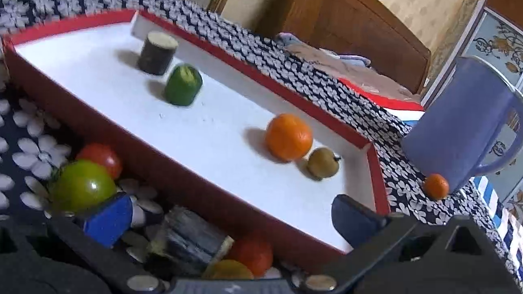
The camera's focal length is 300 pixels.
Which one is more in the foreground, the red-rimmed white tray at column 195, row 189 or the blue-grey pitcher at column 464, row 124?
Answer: That's the red-rimmed white tray.
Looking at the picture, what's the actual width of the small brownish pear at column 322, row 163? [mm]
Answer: 30 millimeters, roughly.
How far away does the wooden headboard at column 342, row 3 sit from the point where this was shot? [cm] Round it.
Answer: The depth is 133 centimeters.
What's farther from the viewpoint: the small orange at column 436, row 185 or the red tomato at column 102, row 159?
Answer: The small orange lies farther out.
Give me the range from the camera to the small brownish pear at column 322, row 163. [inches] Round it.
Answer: Approximately 10 inches.
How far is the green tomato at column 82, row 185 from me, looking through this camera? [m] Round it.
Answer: Depth: 0.13 meters.
